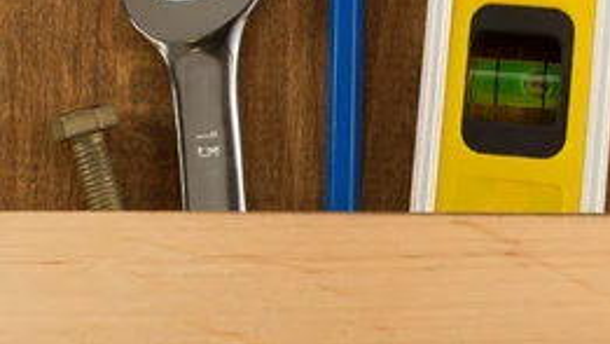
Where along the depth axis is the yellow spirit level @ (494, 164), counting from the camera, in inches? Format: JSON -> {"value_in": 18.0}
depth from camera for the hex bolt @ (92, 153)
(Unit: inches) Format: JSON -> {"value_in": 18.6}
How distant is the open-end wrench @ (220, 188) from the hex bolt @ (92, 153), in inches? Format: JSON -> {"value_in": 1.1}
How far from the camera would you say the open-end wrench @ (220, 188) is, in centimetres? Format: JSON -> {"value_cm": 47.0}
